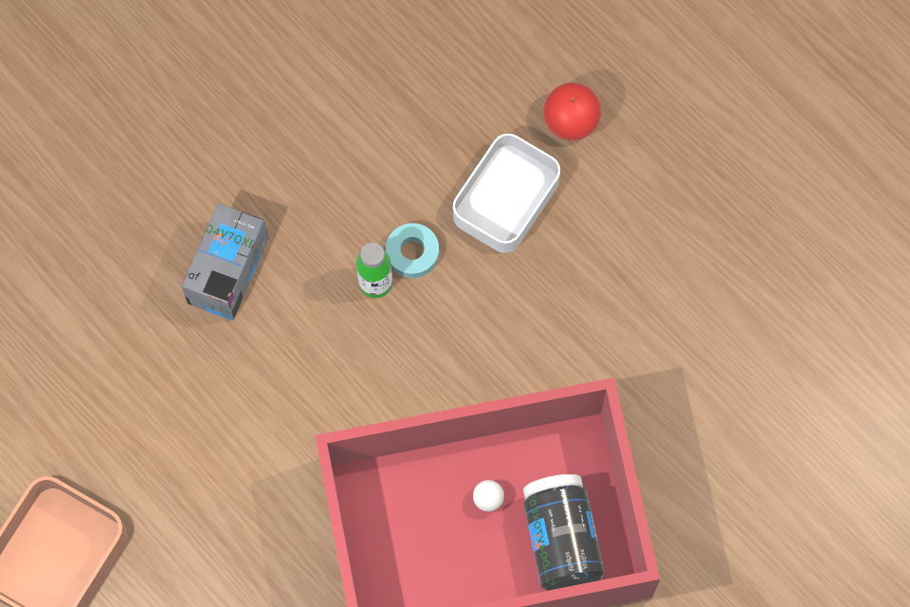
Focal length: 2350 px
the jar distance from lens ... 2.9 m
Euclidean the jar at pixel 562,532–the ball at pixel 488,495 ... 0.1 m
the ball z-depth ... 3.0 m
